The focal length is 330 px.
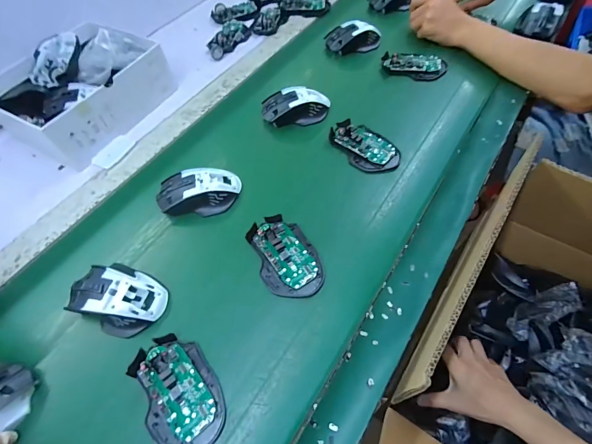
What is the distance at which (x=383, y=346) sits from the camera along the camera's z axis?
347 millimetres

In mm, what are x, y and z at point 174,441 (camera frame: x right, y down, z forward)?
(-117, 211, 312)

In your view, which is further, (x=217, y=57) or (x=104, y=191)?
(x=217, y=57)

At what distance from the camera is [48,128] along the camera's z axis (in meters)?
0.461

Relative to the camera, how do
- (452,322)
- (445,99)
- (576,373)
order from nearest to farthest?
(452,322) < (576,373) < (445,99)

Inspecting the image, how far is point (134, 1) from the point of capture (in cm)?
65.1

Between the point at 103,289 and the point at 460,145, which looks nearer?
the point at 103,289

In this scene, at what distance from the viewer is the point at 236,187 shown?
46.6 cm

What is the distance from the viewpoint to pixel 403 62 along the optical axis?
0.600 meters

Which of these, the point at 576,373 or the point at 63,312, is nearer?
the point at 63,312

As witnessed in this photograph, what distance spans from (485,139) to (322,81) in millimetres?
297

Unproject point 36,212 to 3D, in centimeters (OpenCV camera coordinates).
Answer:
(-38.5, -1.4, 48.3)

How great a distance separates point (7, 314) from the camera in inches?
15.87

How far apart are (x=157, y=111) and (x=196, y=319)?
0.372 meters

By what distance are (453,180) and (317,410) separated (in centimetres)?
33.9

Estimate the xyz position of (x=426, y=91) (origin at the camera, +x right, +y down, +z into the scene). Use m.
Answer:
(0.234, -0.234, 0.584)

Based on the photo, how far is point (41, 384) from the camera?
0.354 m

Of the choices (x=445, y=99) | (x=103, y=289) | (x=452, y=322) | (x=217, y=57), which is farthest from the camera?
(x=217, y=57)

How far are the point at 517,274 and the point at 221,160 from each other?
1.791 ft

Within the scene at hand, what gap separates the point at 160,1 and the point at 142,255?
57.9cm

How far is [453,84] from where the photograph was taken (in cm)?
58.2

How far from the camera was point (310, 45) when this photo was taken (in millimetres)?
664

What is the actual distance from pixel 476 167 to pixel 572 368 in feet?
0.994
